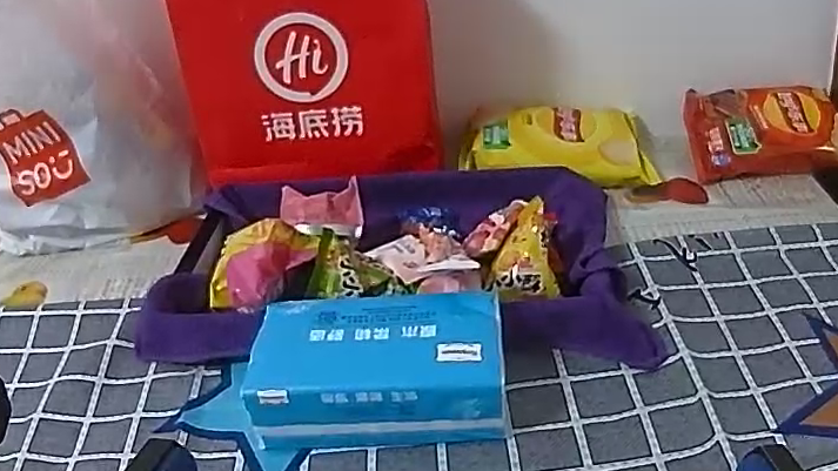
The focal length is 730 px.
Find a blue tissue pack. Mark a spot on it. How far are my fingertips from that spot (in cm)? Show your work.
Where the fingertips would meet: pixel (473, 451), depth ≈ 12.9 cm
Blue tissue pack: pixel (377, 388), depth ≈ 40.5 cm
Forward = object depth - fingertip depth = 40.5 - 12.9 = 27.6 cm
Right of the fingertips ≈ -5.2 cm
Down from the fingertips ≈ 4.1 cm
Straight-line distance = √(forward² + right² + down²) = √(27.6² + (-5.2)² + 4.1²) = 28.4 cm
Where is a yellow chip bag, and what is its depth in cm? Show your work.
Location: (560, 139)
Edges: (470, 129), (648, 154)
Size in the image = √((648 - 470)² + (154 - 129)²) = 180 px
True size ≈ 17.5 cm
Distance = focal length × true size / size in the image = 730 × 17.5 / 180 = 71.0 cm
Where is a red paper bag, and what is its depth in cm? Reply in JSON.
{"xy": [307, 41], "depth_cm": 60.1}
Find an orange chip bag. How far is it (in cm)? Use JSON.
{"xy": [777, 133], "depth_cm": 68.9}
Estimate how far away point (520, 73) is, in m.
0.740
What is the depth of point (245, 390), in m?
0.408
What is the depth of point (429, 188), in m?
0.657
